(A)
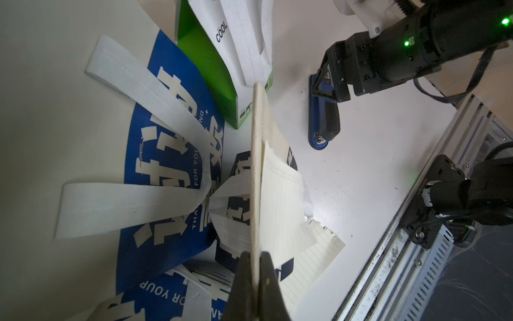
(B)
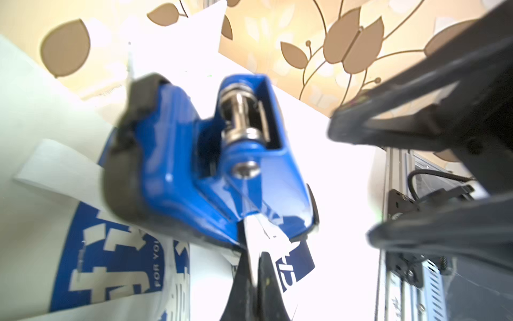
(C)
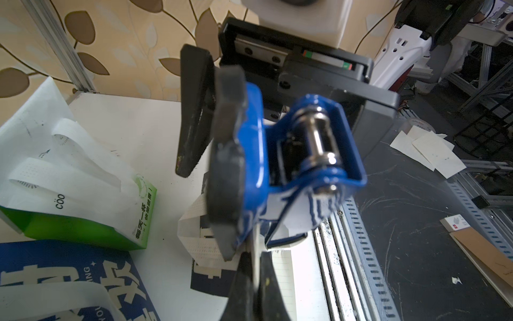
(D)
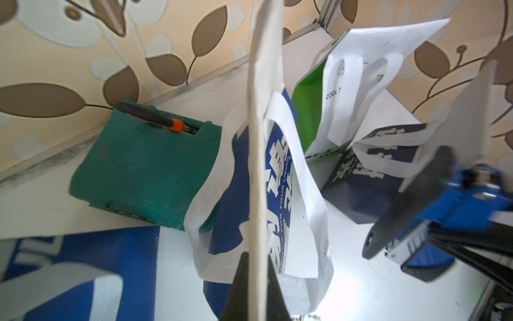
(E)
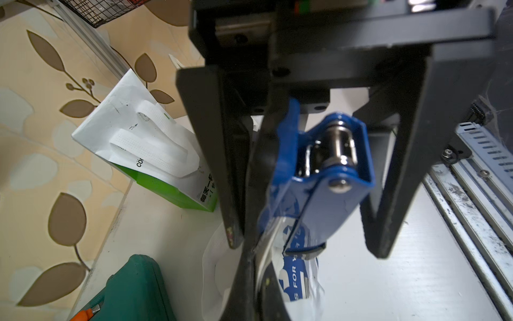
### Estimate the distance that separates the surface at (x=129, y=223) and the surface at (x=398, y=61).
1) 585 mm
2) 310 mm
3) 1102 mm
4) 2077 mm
1)

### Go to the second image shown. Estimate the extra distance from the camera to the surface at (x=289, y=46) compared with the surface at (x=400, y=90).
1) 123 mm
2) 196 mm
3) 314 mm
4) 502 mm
4)

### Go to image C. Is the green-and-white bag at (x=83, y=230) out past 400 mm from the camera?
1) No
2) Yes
1)

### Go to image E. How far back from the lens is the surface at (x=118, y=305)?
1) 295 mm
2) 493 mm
1)

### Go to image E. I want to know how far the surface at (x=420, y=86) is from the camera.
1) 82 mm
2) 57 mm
2)

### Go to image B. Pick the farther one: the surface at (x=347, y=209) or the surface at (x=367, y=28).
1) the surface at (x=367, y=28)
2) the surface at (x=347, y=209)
1)

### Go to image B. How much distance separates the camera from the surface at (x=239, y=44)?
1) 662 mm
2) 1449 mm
1)

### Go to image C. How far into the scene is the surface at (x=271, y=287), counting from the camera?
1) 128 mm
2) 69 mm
2)

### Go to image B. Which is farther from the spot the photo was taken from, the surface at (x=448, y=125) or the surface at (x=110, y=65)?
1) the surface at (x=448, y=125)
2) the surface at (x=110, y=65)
2)

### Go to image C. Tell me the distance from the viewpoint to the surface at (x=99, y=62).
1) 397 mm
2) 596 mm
2)

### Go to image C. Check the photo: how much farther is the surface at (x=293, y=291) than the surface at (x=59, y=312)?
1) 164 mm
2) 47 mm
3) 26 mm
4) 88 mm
1)

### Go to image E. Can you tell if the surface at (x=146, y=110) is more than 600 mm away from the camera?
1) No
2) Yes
1)

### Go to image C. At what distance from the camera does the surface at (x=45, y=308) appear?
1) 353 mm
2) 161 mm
2)

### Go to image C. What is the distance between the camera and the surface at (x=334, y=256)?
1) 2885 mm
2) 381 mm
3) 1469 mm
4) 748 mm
2)

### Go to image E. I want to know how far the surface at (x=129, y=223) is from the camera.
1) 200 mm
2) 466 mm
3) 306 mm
2)

